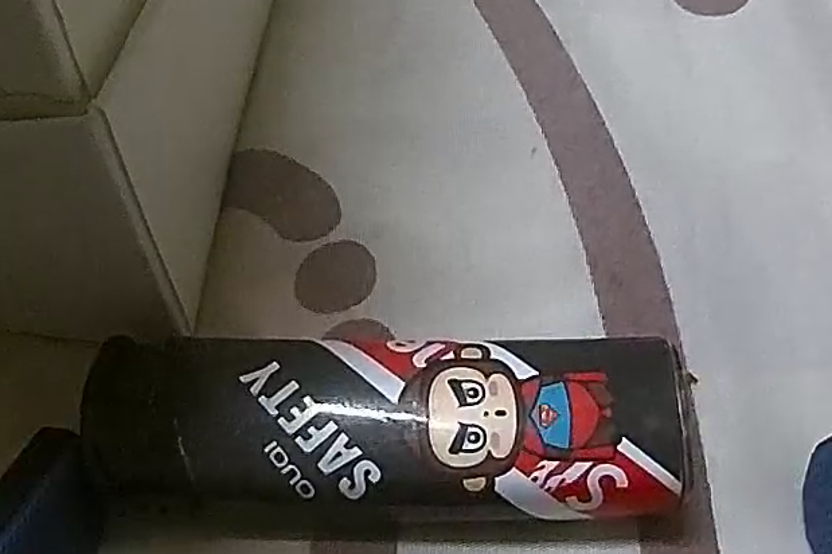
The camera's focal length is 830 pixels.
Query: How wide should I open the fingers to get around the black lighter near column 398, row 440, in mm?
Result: about 26 mm
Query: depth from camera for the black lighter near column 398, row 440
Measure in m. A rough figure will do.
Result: about 0.10 m
